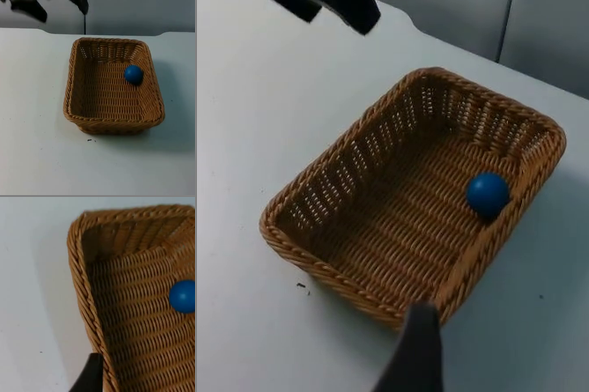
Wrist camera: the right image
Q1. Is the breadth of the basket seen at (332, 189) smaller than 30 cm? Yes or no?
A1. yes

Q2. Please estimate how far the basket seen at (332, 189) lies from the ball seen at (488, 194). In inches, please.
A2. around 6.1 in

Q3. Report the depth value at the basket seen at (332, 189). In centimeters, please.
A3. around 53.7 cm

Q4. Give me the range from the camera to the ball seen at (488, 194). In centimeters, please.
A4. around 53.2 cm

